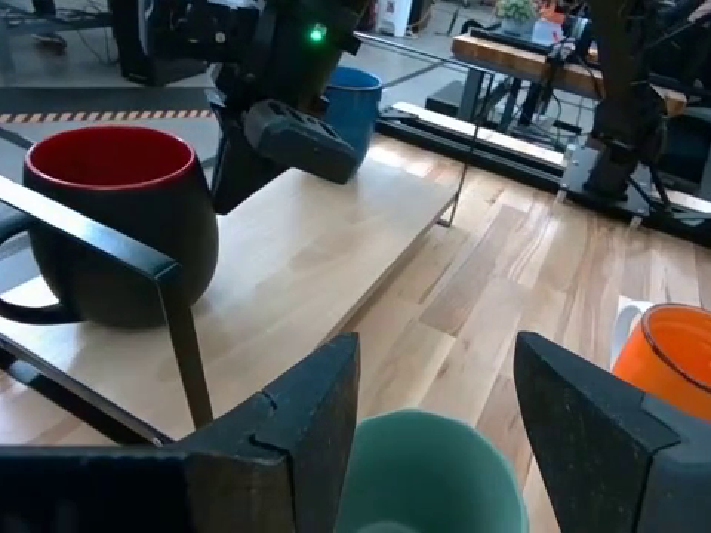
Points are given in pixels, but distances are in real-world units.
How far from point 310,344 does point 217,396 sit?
6.9cm

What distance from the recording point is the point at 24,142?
8.190 feet

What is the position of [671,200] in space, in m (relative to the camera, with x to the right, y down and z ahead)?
(0.471, -0.099, 0.670)

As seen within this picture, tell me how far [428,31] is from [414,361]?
17.210 feet

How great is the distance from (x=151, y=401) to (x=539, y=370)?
0.250 meters

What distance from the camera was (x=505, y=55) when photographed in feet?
5.450

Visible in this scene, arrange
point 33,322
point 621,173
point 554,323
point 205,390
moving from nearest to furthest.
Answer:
point 205,390 < point 33,322 < point 554,323 < point 621,173

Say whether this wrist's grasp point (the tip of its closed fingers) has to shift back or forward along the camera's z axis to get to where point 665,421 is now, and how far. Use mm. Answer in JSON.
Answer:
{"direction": "back", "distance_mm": 46}

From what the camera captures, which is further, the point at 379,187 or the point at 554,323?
the point at 379,187

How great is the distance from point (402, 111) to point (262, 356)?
624 millimetres

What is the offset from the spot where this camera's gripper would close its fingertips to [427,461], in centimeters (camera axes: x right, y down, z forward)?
(1.5, 7.6, 12.5)

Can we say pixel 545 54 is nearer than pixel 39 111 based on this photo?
Yes

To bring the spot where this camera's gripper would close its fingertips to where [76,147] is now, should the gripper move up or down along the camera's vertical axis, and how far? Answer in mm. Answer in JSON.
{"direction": "up", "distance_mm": 89}

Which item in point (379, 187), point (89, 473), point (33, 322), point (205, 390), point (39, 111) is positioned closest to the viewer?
point (89, 473)

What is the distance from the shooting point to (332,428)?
79 millimetres

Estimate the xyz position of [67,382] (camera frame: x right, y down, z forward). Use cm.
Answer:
(-17.1, 7.0, 30.1)

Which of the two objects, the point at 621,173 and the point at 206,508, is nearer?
the point at 206,508

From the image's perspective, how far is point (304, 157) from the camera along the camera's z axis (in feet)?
0.808

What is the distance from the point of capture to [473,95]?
201.6 cm

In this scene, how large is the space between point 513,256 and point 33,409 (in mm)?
452

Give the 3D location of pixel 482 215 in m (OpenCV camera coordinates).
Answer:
(0.164, -0.066, 0.606)

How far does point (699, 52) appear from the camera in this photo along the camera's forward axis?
1.265 metres

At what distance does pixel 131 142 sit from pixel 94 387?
0.486 ft

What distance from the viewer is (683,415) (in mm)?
64

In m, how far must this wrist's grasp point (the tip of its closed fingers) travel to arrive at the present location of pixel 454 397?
0.272

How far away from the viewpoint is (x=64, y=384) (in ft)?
0.999

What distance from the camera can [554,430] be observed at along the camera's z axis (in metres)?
0.082
